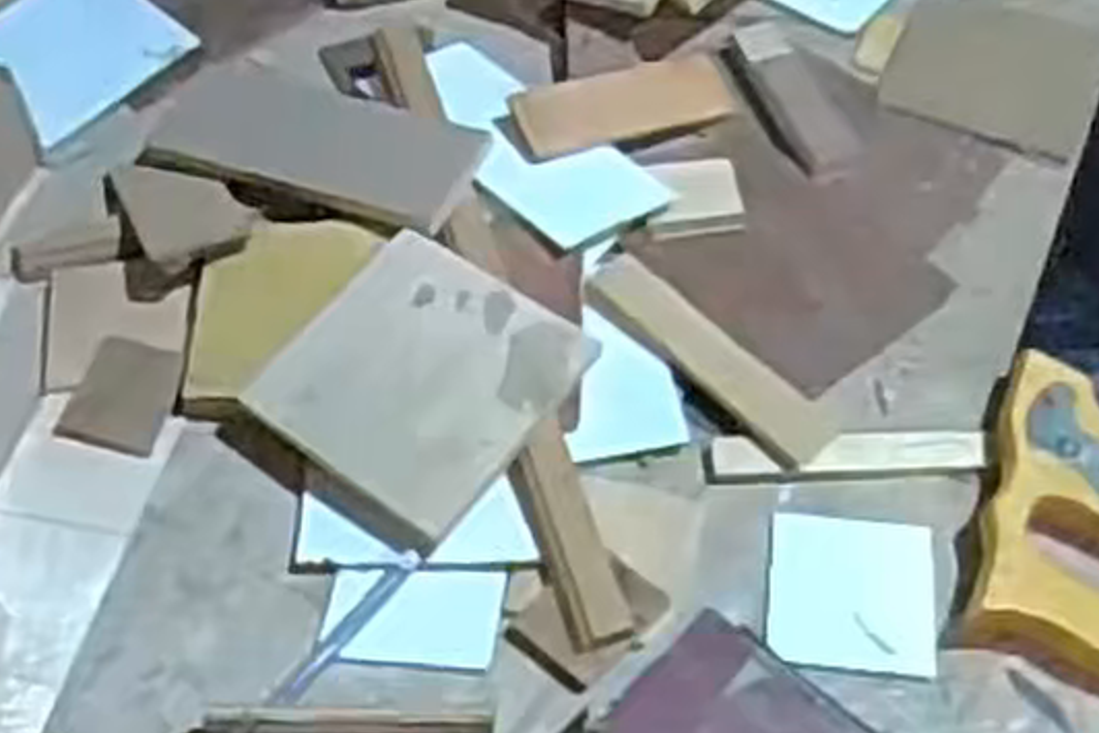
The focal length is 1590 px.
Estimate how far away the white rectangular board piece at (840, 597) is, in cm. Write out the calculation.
Edges: (766, 596), (937, 596)
Actual span ≈ 7.1 cm
Span in pixels = 937 − 766 = 171 px
Distance from the camera = focal length × actual span / span in pixels = 1590 × 7.1 / 171 = 66.0 cm
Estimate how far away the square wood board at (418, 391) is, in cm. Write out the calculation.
Edges: (508, 285), (314, 497)
Actual span ≈ 12.6 cm
Span in pixels = √((508 − 314)² + (497 − 285)²) = 287 px
Distance from the camera = focal length × actual span / span in pixels = 1590 × 12.6 / 287 = 69.8 cm
